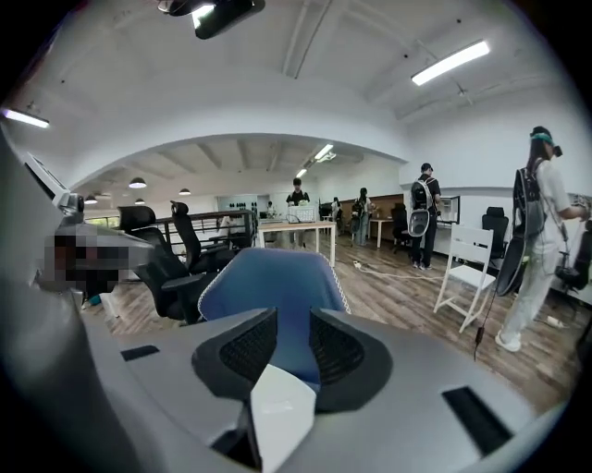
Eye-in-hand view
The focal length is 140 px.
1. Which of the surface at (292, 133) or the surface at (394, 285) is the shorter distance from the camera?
The surface at (394, 285) is the nearer one.
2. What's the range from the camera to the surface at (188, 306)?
About 0.57 m.
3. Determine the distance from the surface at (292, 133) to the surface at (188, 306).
About 2.26 m apart.
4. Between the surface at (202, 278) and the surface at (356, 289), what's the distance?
About 1.54 m.
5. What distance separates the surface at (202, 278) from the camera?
Depth: 0.56 m.
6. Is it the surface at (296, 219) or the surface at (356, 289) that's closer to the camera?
The surface at (356, 289) is in front.
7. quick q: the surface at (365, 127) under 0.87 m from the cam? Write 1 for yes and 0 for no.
0
